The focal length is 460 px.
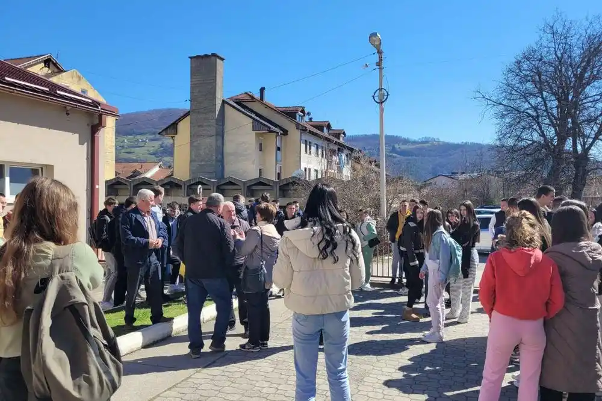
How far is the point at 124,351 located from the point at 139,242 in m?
1.46

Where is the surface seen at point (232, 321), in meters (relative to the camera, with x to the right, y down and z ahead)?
(-1.08, 1.90, 7.24)

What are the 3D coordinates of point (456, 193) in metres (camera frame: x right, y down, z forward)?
(13.03, -0.58, 38.53)

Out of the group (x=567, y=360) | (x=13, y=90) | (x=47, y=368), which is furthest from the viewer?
(x=13, y=90)

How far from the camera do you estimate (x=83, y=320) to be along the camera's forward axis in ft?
7.84

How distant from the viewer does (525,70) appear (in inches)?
980

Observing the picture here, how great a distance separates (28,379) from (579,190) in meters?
28.2

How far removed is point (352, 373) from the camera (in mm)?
5352

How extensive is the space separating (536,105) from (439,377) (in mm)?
23786

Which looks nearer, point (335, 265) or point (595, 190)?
point (335, 265)

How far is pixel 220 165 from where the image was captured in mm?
44188

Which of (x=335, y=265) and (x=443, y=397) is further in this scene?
(x=443, y=397)

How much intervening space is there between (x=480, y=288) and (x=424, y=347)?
8.34 ft

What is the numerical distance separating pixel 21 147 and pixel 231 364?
303 inches

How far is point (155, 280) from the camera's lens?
6789 mm

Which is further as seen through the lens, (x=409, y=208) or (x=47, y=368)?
(x=409, y=208)

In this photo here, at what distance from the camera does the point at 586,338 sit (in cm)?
369

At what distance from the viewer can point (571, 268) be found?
12.4ft

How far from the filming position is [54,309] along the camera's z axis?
2.37m

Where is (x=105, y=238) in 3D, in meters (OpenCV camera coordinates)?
(-3.52, 0.68, 8.29)

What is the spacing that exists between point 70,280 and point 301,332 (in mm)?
1977

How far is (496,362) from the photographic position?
3.89 metres

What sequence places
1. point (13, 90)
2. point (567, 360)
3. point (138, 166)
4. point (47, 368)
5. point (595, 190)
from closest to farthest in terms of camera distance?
point (47, 368) → point (567, 360) → point (13, 90) → point (595, 190) → point (138, 166)
